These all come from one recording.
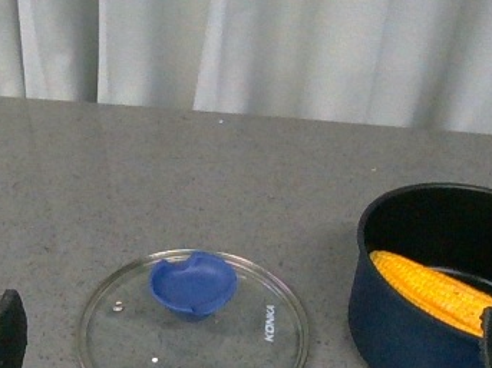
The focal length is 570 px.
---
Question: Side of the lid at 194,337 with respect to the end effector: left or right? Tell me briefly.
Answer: My answer: left.

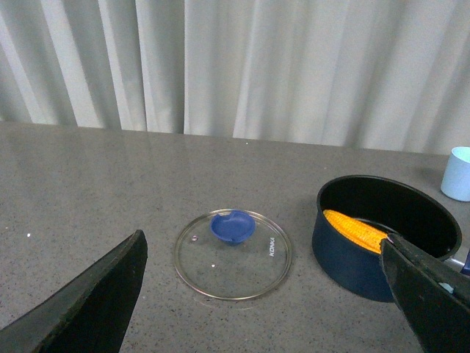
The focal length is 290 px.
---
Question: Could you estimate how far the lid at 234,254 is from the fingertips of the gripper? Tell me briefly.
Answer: About 332 millimetres straight-line.

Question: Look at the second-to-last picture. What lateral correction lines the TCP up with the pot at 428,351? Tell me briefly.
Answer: Roughly 131 millimetres right.

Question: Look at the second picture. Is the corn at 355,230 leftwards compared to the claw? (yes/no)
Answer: No

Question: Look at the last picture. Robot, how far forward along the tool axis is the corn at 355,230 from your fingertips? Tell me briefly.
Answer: 204 millimetres from the fingertips.

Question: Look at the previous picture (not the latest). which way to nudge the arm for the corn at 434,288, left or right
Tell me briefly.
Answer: Should be right.

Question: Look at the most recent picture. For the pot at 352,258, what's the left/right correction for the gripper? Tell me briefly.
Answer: Should be 130 millimetres right.

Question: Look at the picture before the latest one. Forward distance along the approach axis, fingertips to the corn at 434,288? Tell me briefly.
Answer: About 206 millimetres, forward only.

